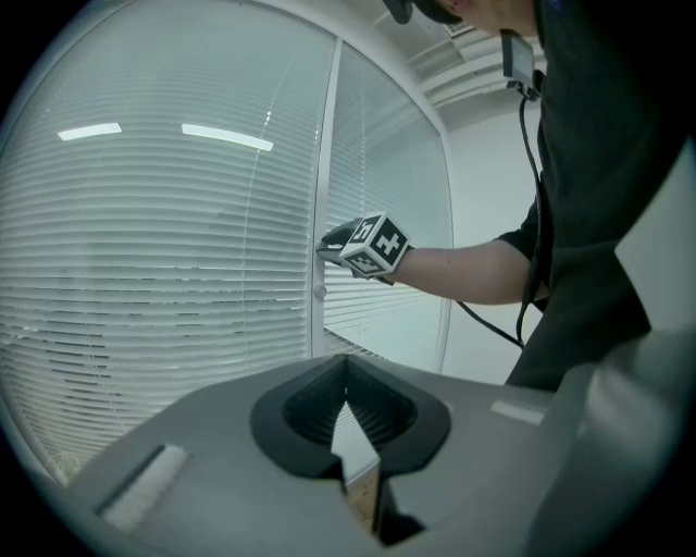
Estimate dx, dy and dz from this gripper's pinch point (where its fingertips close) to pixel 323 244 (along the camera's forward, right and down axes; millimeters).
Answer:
(228, -61, -122)

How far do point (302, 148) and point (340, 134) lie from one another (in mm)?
127

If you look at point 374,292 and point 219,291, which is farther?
point 374,292

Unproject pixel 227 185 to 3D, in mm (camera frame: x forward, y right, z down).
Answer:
(253, -236, -179)

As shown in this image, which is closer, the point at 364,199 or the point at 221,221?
the point at 221,221

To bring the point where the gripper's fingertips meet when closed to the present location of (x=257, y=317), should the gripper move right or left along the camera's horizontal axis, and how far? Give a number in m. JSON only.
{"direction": "left", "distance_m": 0.188}

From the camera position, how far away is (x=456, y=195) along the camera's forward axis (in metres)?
0.819

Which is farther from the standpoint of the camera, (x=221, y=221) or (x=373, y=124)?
(x=373, y=124)

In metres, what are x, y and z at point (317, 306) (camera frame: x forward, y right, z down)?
(0.348, -0.069, 0.064)

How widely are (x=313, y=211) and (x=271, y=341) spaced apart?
290 millimetres

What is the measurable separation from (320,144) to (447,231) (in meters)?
0.745

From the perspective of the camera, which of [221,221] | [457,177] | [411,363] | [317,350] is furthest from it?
[457,177]

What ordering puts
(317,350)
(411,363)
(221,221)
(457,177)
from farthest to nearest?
(457,177) → (411,363) → (317,350) → (221,221)

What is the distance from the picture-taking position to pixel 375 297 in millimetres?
460

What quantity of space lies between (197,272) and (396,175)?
2.024 feet

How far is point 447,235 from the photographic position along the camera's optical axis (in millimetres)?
782

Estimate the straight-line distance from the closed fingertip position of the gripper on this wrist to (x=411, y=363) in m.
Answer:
0.646

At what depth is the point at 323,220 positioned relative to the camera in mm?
350

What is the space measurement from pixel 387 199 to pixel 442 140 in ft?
2.845

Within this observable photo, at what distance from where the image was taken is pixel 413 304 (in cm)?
59.2

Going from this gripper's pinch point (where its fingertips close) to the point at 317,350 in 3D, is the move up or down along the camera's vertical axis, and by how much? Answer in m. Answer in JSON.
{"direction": "down", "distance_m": 0.116}

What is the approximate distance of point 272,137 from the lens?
28.7 centimetres

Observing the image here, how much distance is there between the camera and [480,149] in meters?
0.699

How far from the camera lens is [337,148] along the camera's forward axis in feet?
1.195

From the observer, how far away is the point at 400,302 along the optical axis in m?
0.537

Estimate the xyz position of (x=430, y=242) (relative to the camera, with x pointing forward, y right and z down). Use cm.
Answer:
(64.4, 34.3, -14.7)

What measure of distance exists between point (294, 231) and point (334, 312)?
8.07 inches
